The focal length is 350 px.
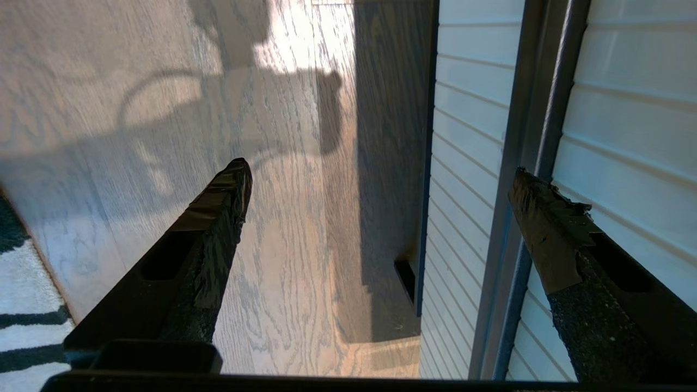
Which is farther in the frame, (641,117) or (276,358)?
(276,358)

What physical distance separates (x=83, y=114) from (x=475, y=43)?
15.53 inches

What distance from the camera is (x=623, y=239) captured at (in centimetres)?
12.7

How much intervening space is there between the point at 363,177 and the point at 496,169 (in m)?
0.251

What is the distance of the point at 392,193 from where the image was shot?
46.9 cm

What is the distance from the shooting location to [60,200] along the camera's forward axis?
39.6cm

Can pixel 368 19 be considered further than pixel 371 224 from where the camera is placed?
No

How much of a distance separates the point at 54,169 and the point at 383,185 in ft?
1.246

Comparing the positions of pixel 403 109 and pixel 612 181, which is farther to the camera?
pixel 403 109

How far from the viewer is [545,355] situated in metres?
0.179

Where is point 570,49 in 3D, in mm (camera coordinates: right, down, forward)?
(86, -58, 135)

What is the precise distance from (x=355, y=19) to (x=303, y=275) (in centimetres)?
33.7

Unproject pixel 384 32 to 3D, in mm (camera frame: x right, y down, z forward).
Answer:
(38, -185, 390)

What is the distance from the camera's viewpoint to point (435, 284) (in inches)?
13.79

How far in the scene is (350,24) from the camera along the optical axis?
1.244ft

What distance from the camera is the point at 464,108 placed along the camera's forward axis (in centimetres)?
24.9

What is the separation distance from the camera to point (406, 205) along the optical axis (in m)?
0.480

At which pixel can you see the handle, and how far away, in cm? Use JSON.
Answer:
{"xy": [536, 120], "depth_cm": 15.4}
